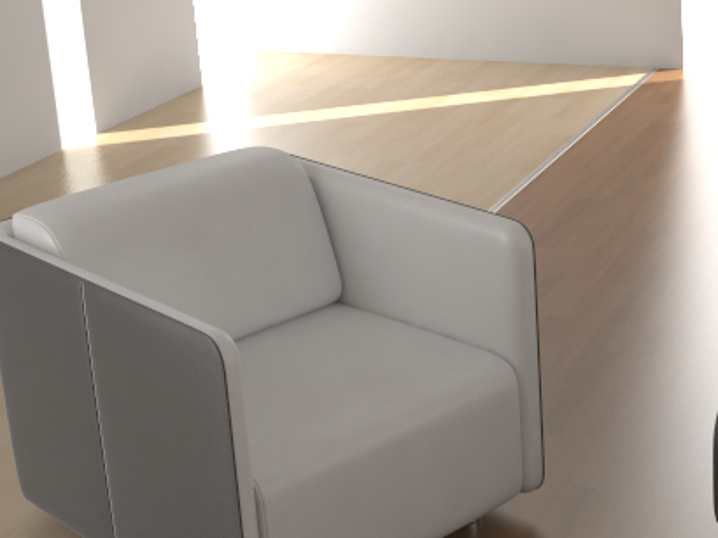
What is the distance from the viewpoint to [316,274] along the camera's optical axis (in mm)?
3534

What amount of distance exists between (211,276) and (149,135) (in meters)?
3.21

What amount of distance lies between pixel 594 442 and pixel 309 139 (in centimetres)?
290

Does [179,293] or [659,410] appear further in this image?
[659,410]

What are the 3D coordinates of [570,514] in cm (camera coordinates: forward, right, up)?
(334, 45, -52)

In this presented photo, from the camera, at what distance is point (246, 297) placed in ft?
11.2

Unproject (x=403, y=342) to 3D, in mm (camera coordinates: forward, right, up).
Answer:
(3321, 96, -155)

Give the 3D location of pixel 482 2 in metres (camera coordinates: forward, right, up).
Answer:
(7.26, 0.58, 1.26)

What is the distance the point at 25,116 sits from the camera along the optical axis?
6162 mm

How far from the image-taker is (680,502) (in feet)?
11.0

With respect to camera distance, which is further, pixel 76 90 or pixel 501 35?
pixel 501 35

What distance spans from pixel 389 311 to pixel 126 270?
59 cm

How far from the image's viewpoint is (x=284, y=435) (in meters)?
2.95

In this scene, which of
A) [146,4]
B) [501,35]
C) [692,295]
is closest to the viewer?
[692,295]

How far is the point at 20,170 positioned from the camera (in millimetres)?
6140

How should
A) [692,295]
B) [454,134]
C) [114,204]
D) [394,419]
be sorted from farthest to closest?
[454,134], [692,295], [114,204], [394,419]

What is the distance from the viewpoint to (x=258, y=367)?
3281 millimetres

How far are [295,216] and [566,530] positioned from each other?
35.9 inches

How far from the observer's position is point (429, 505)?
310 cm

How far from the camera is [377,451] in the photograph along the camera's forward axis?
2.98 meters

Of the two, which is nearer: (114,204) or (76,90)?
(114,204)

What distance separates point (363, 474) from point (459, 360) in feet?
1.19

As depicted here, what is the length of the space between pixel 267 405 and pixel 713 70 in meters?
4.33
